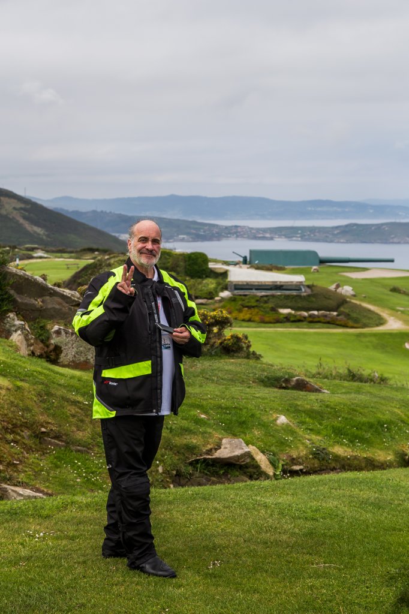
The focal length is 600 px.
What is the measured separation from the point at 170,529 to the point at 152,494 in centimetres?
196

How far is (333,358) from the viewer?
33.5 m

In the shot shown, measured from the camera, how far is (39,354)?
17078 mm

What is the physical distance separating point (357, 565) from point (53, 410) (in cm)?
792

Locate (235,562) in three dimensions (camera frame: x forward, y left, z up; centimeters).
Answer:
(616, -32, -263)

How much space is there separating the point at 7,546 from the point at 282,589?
2.95 metres

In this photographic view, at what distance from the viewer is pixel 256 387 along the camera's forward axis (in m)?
19.9

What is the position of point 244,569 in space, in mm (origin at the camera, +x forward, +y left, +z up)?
(5980, -405, -2628)

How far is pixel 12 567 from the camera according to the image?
582 cm

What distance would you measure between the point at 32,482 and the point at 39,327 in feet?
29.4

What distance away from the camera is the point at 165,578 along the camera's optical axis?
5684mm

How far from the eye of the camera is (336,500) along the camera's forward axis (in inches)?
368

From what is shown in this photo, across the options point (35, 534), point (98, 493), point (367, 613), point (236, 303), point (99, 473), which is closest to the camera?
point (367, 613)

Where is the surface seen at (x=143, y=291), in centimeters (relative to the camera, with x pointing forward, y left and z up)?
(627, 64, 17)

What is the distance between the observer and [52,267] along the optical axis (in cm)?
6188

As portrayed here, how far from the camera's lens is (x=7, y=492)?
30.0ft

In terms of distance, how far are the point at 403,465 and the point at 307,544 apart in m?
9.40

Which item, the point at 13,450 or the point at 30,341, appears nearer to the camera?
the point at 13,450

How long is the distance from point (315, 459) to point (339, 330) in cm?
3035

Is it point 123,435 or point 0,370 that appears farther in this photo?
point 0,370

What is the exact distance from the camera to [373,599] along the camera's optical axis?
5.39m

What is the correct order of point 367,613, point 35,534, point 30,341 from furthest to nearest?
point 30,341 → point 35,534 → point 367,613

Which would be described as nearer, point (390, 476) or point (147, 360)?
point (147, 360)
